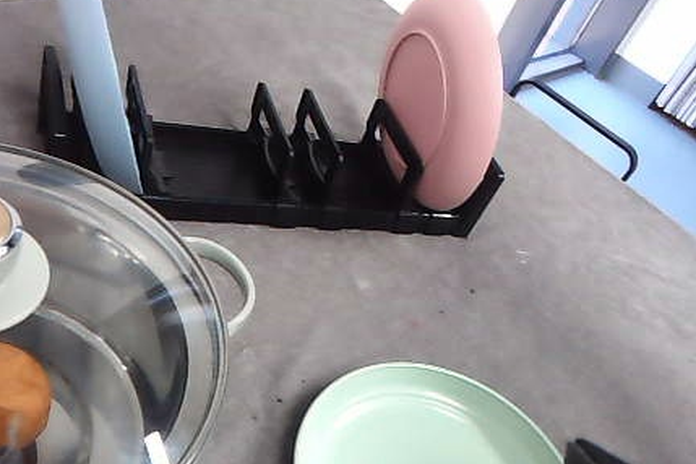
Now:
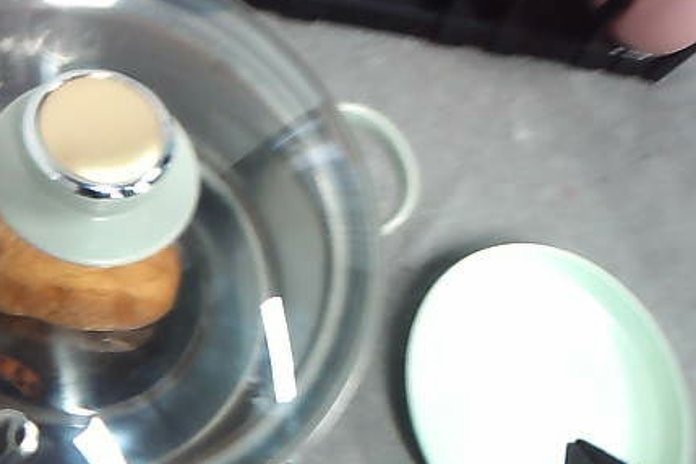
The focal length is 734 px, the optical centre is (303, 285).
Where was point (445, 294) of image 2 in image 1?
[321, 413]
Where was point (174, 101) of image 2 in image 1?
hidden
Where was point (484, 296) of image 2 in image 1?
[356, 413]
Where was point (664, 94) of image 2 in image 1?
[475, 244]
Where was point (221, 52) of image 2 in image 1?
[73, 209]
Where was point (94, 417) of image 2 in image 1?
out of view
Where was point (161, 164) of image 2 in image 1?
[9, 244]
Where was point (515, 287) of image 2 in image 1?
[383, 403]
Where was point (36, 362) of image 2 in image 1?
out of view
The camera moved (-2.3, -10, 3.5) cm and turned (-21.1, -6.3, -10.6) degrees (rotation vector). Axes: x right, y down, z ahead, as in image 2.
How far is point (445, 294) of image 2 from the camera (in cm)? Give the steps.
Same point in image 1: (321, 413)
Lens distortion: small
Without the rotation = (321, 413) rotated by (21.1, 6.3, 10.6) degrees = (404, 150)
Disparity in y = 150 - 294 = -144 px
Pixels from centre = 150 - 285 = -135 px
Depth = (focal length * move down - pixels from centre * move ahead) / disparity = (734 * (-10) - (-135) * 3.5) / (-144) = (-7340 - (-472.5)) / (-144) = -6867.5 / (-144) = 47.7 cm
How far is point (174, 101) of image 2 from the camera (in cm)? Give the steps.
Same point in image 1: hidden, so can't triangulate
Depth ~ 36.7 cm
